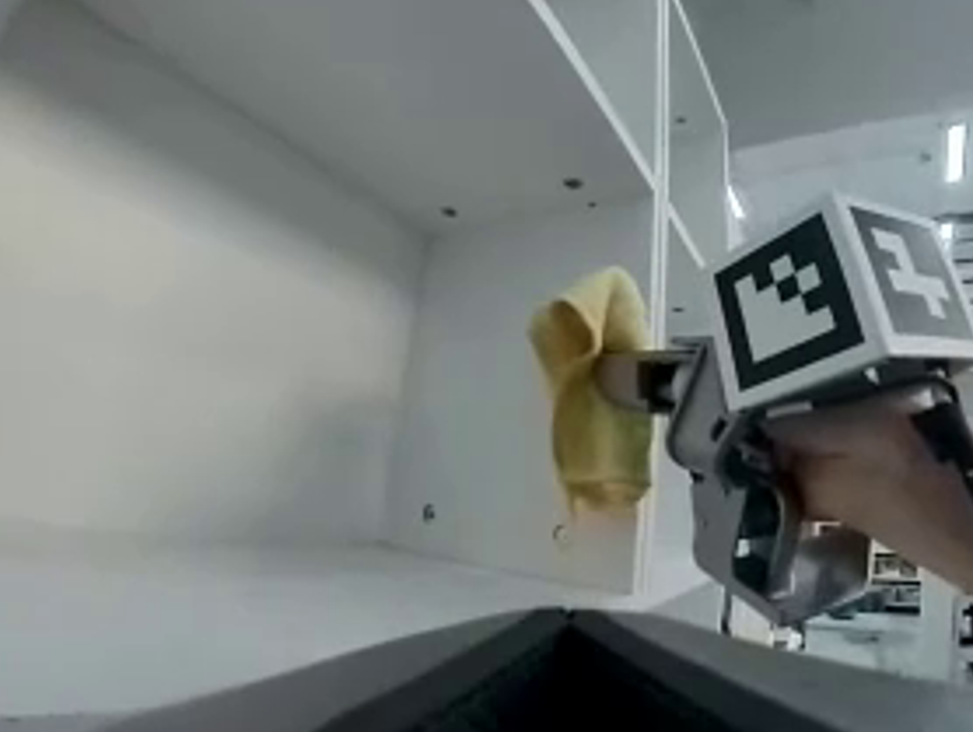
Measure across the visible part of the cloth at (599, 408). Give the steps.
Physical size: about 15.4 cm
Edge pixels: (581, 278), (615, 517)
Size in pixels = sqrt((615 - 581)^2 + (517 - 278)^2) = 241 px
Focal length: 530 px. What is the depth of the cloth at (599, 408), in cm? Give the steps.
Distance = focal length * physical size / size in pixels = 530 * 15.4 / 241 = 33.9 cm
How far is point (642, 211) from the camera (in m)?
0.413
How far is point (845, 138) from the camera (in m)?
4.186
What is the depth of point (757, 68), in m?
3.762
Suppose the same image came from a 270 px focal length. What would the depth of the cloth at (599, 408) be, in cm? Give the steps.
Distance = focal length * physical size / size in pixels = 270 * 15.4 / 241 = 17.3 cm
